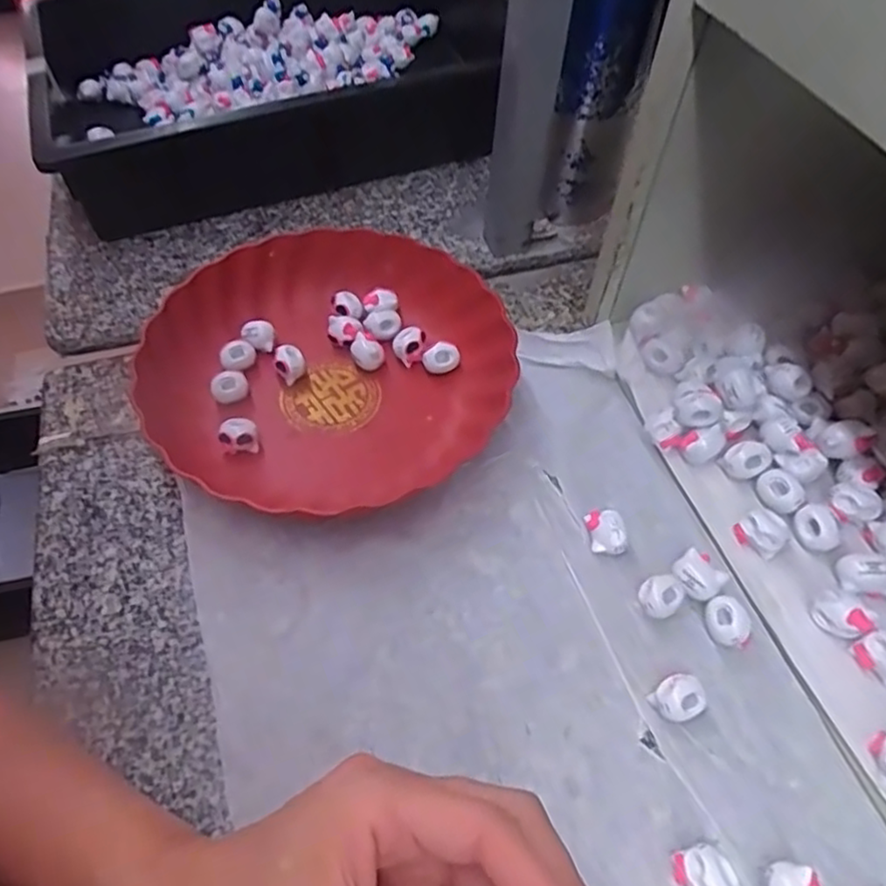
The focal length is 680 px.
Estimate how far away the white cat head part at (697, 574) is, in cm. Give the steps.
Edges: (680, 557), (717, 595)
Real size ≈ 3.0 cm
Size in the image = √((717 − 680)² + (595 − 557)²) = 53 px
Distance from the camera = focal length × real size / size in the image = 680 × 3.0 / 53 = 38.5 cm
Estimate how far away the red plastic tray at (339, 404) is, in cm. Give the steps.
Edges: (132, 370), (519, 370)
Real size ≈ 26.7 cm
Size in the image = 519 − 132 = 387 px
Distance from the camera = focal length × real size / size in the image = 680 × 26.7 / 387 = 46.9 cm
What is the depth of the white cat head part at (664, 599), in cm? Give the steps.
Edges: (637, 596), (685, 596)
Real size ≈ 2.6 cm
Size in the image = 685 − 637 = 48 px
Distance from the camera = focal length × real size / size in the image = 680 × 2.6 / 48 = 36.8 cm
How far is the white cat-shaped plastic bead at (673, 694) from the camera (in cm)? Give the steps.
Edges: (661, 716), (698, 679)
Real size ≈ 2.6 cm
Size in the image = √((698 − 661)² + (716 − 679)²) = 52 px
Distance from the camera = focal length × real size / size in the image = 680 × 2.6 / 52 = 34.0 cm
